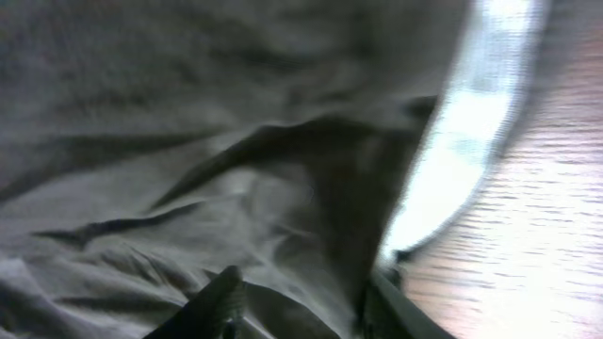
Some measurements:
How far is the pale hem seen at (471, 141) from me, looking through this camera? About 9.9 cm.
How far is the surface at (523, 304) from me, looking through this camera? About 12.5 cm.
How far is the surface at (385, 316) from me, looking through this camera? About 6.7 cm.
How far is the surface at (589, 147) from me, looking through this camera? About 9.0 cm.
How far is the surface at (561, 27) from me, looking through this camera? About 7.9 cm.
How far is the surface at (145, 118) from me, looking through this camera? About 13.2 cm.
